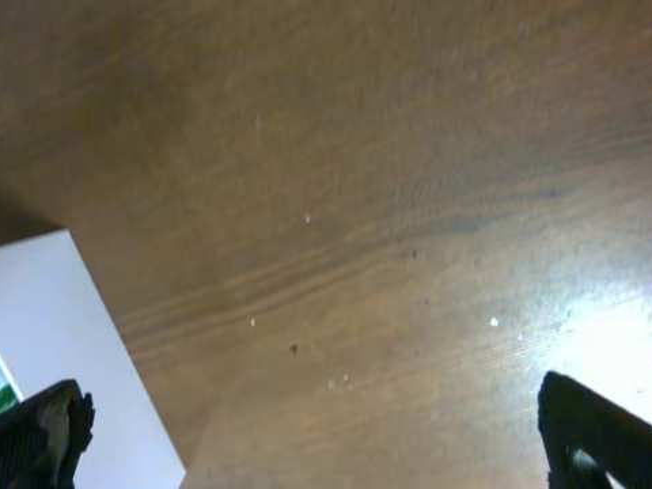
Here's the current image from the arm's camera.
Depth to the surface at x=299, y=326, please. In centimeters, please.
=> Maybe 28.4 centimeters.
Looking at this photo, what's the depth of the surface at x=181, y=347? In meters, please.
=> The surface at x=181, y=347 sits about 0.290 meters away.
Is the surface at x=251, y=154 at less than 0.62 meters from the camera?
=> Yes.
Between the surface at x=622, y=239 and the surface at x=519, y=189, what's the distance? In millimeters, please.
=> Straight line: 67 millimeters.
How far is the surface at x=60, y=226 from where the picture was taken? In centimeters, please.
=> Roughly 27.7 centimeters from the viewpoint.
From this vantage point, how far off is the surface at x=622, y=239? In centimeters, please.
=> About 26.6 centimeters from the camera.
